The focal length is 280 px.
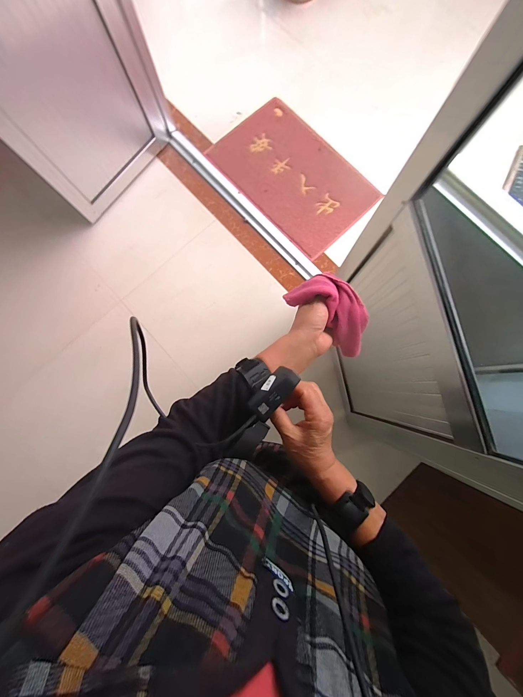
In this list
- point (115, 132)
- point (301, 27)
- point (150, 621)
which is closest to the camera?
point (150, 621)

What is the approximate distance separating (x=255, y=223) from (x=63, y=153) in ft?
2.859

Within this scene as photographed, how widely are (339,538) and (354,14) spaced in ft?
9.193

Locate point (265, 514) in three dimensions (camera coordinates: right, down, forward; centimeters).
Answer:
(0.4, 17.7, 29.7)

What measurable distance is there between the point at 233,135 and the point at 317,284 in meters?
1.579

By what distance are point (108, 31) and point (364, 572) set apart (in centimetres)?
170.4

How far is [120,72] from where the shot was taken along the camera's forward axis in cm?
113.7

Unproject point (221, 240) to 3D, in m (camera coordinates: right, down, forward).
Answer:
(-0.202, -0.543, 1.405)

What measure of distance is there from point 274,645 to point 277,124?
1.969 m

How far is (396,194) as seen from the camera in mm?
573

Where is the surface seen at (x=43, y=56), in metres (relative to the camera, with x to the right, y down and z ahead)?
(-0.737, -0.990, 0.944)

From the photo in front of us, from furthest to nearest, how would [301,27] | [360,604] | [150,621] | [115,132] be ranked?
[301,27] → [115,132] → [360,604] → [150,621]

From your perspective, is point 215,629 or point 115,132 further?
point 115,132

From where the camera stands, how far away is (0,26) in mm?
818

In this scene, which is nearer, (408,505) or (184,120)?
(408,505)

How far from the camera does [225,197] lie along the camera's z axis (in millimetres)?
1483

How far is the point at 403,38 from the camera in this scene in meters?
1.764

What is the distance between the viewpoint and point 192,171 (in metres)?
1.505

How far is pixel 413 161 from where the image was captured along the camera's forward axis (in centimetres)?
50.9

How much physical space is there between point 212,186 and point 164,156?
314 mm

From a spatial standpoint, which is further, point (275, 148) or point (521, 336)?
point (275, 148)

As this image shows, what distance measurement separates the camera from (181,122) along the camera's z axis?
1497mm

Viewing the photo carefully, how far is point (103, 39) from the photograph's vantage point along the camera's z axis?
1030 millimetres
